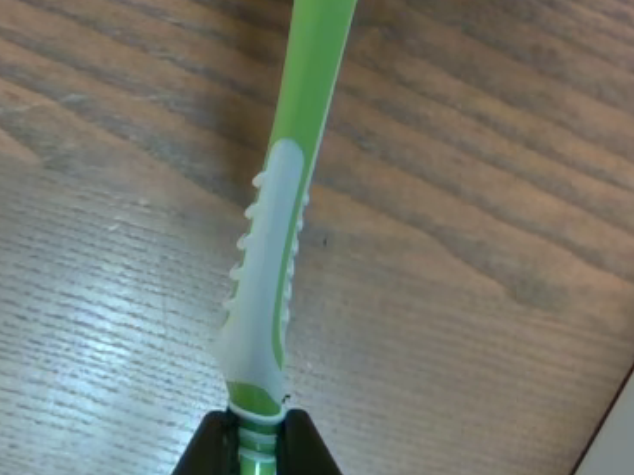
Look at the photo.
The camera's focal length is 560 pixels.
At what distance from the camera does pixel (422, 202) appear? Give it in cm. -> 19 centimetres.
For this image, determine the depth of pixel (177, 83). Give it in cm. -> 17 centimetres.
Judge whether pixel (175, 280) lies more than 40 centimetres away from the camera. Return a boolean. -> False
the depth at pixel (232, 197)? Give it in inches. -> 7 inches.
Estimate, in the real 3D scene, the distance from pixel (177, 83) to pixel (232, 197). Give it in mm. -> 39 millimetres.
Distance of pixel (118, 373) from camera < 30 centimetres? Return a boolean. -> True
